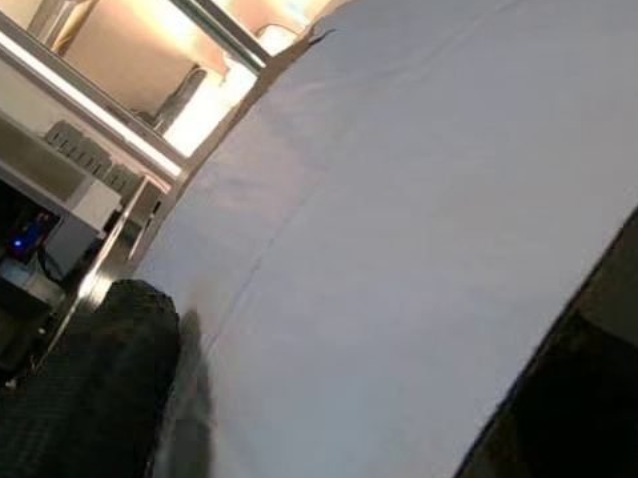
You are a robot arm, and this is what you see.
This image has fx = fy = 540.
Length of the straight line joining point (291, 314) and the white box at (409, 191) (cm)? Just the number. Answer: 2.7
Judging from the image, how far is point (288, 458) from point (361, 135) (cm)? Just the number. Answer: 6.7
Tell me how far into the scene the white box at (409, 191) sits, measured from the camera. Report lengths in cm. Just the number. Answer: 8.6
